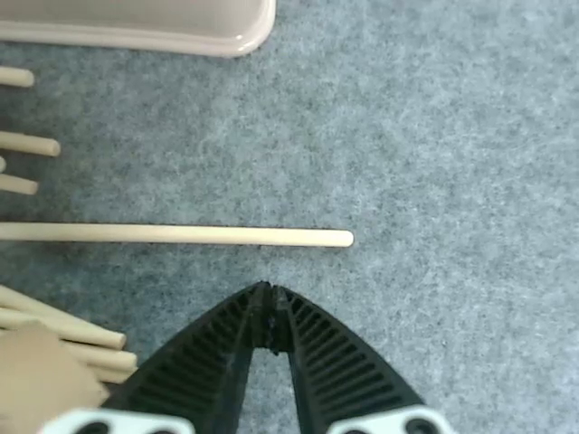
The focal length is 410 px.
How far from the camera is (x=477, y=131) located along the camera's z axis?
0.499ft

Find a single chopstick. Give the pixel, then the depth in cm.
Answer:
(182,235), 13.5 cm

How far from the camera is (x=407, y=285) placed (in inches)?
5.57

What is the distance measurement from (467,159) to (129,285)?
12.6 centimetres

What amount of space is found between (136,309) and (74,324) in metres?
0.018

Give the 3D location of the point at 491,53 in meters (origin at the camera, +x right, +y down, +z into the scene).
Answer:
(0.073, -0.063, 0.157)

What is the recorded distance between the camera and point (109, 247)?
137mm

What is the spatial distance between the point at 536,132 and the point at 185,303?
0.141m

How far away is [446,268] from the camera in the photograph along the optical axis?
0.143 meters

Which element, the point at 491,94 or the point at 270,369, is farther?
the point at 491,94

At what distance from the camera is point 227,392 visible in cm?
8.4

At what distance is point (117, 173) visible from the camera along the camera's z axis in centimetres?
14.1

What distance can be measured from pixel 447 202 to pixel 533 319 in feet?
0.164

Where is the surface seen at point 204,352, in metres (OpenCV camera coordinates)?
(-0.021, 0.030, 0.091)

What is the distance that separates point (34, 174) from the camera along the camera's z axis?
139 mm

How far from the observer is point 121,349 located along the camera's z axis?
132 millimetres
